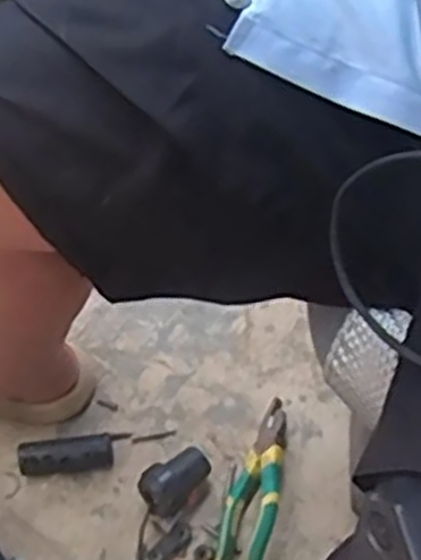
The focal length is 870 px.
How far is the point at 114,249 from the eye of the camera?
1.738 feet

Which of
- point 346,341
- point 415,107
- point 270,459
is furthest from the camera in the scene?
point 270,459

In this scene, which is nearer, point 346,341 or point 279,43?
point 279,43

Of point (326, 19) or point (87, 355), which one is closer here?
point (326, 19)

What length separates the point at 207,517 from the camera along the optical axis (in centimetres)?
89.0

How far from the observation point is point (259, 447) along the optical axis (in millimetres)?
912

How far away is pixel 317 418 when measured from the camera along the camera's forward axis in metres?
0.938

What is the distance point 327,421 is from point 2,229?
0.509 meters

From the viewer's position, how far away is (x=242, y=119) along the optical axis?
1.541 feet

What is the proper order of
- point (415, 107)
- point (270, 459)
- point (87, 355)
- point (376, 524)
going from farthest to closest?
1. point (87, 355)
2. point (270, 459)
3. point (415, 107)
4. point (376, 524)

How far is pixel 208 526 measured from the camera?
0.887m

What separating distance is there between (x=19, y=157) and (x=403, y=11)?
8.89 inches

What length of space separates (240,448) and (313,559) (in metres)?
0.131

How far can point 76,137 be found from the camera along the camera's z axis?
0.475 m

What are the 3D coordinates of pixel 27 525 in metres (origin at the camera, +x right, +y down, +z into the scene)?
(-0.188, 0.252, 0.886)

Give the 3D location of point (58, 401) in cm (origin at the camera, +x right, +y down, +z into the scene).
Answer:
(-16.5, 13.2, 93.5)

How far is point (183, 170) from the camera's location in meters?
0.473

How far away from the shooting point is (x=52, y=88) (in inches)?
18.35

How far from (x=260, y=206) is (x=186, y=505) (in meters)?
0.485

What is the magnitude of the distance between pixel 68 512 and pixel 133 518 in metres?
0.068

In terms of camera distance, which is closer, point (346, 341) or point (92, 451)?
point (346, 341)

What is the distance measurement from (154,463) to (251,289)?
416 mm

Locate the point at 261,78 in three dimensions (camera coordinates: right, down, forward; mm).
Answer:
(27, -108, 467)
